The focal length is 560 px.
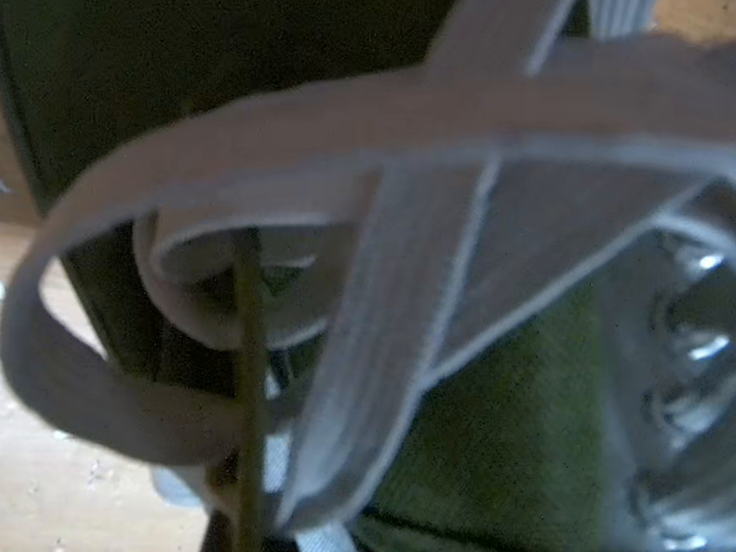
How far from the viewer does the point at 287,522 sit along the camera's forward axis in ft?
0.27

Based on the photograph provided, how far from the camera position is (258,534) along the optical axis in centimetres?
7.8

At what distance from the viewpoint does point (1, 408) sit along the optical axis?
0.12m

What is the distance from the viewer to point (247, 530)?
3.03 inches

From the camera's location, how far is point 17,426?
0.12 m

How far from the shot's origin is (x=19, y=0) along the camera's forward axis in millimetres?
87

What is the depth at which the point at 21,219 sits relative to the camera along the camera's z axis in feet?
0.33
